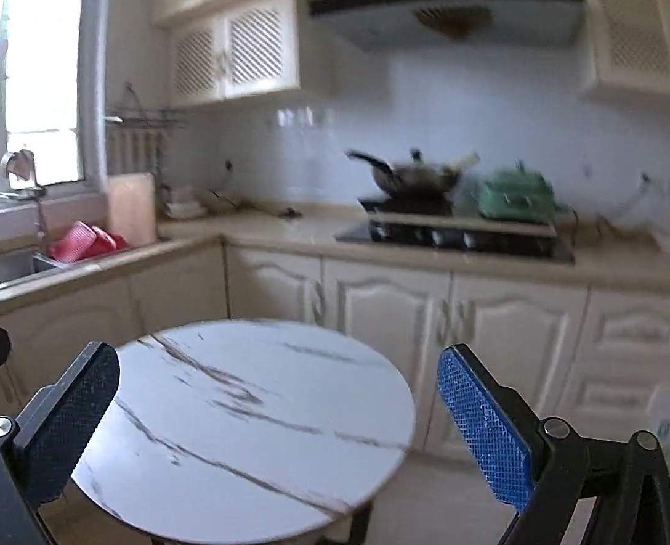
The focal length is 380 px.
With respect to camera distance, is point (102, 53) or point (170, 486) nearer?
point (170, 486)

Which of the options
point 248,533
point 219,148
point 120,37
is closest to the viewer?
point 248,533

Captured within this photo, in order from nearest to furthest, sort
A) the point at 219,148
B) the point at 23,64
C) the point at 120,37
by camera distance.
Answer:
1. the point at 23,64
2. the point at 120,37
3. the point at 219,148

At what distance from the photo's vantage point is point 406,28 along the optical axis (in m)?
1.101

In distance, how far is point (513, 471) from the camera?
81 mm

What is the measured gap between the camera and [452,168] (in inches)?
44.70

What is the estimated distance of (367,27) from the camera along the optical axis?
1.104m

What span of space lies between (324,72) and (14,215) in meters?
1.328

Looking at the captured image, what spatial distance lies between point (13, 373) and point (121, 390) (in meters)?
0.413

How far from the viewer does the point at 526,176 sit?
97.1cm

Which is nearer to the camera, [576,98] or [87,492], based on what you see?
[87,492]

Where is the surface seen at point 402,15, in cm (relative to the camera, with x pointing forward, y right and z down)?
(99.7, 24.6, -79.7)

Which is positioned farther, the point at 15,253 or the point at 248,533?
the point at 15,253

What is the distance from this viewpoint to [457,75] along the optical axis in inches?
50.39

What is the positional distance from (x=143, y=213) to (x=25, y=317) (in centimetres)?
57.6

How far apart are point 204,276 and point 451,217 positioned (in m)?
0.811

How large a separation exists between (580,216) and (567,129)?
1.059ft

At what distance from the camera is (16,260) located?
3.255ft

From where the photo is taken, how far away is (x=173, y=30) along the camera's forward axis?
1.405 m

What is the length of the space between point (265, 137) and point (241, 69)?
1.343ft

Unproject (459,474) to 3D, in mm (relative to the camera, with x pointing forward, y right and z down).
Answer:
(1178, 466, 720)

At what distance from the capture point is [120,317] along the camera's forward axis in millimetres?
922

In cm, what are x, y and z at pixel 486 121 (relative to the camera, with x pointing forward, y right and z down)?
(128.9, 59.7, -55.1)
